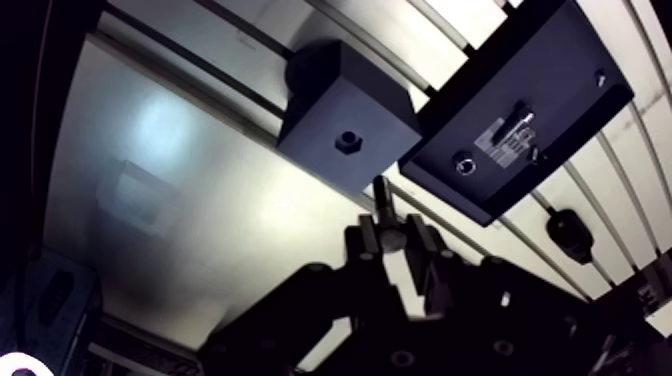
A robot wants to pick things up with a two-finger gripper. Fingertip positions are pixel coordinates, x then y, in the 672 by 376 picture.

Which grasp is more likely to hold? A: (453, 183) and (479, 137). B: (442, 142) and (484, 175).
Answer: B

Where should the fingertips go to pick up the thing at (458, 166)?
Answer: [[442, 157], [481, 165]]

